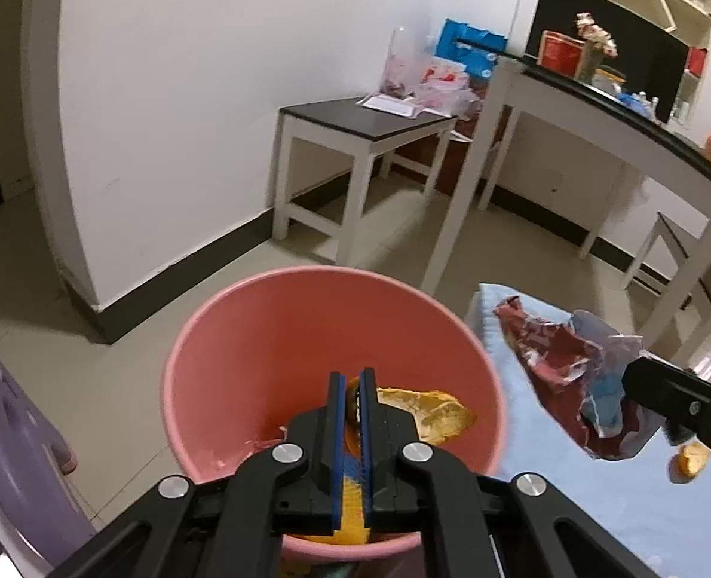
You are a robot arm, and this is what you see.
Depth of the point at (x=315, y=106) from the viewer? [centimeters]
104.9 cm

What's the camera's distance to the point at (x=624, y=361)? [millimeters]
122 mm

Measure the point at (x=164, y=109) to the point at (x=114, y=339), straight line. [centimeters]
55.1 cm

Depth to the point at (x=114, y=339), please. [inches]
29.8 in

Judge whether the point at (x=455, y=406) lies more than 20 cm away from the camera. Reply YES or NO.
NO

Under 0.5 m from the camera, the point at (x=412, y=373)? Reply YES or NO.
YES

